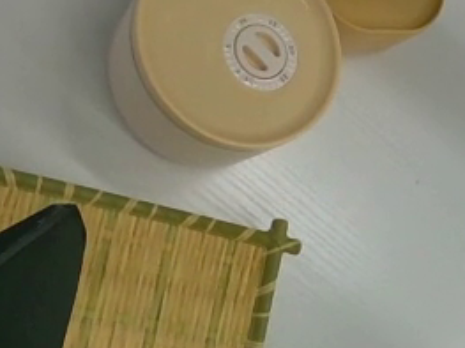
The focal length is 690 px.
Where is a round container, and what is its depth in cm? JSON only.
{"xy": [223, 59], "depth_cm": 35.5}
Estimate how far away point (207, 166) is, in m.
0.398
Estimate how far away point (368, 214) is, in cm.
45.1
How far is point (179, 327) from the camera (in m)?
0.374
